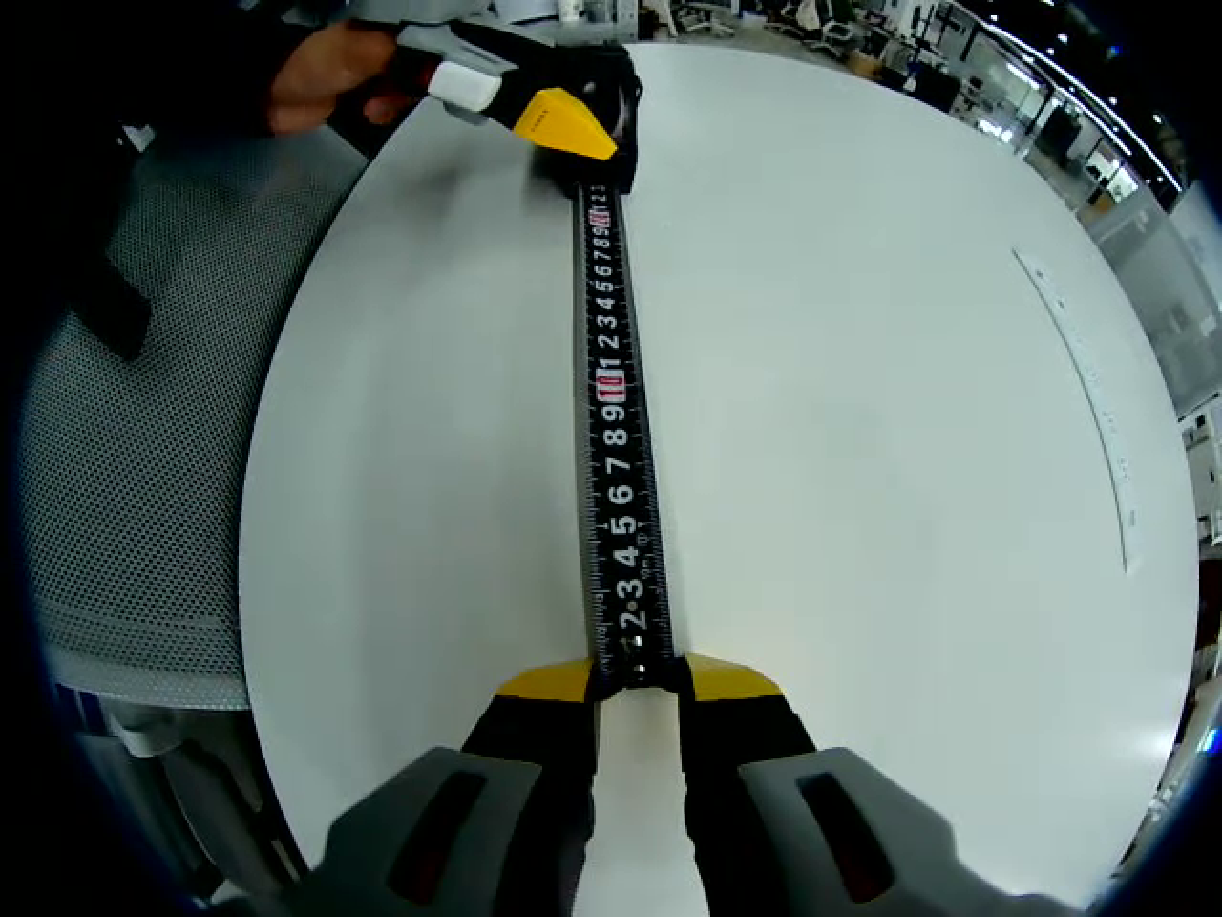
Estimate depth: the tape measure located at (625, 564). Answer in a sentence.

It's 12.1 centimetres away.

Do you know how wide the tape measure located at (625, 564) is? Answer in a sentence.

I'd put it at 2.1 centimetres.

